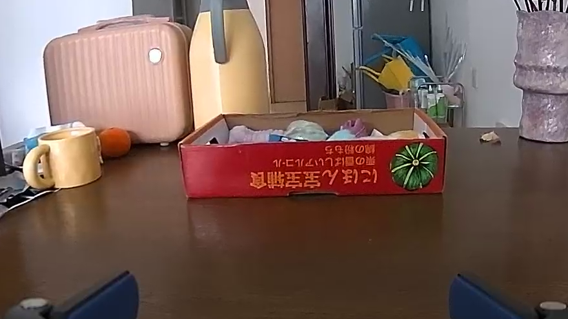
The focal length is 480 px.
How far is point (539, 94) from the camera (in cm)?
79.0
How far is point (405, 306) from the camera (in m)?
0.342
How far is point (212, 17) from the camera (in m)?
0.752
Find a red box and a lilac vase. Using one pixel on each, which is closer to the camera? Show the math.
Red box: at (350, 166), depth ≈ 57.3 cm
Lilac vase: at (547, 62), depth ≈ 76.0 cm
Comparison: 57.3 < 76.0
Closer to the camera: red box
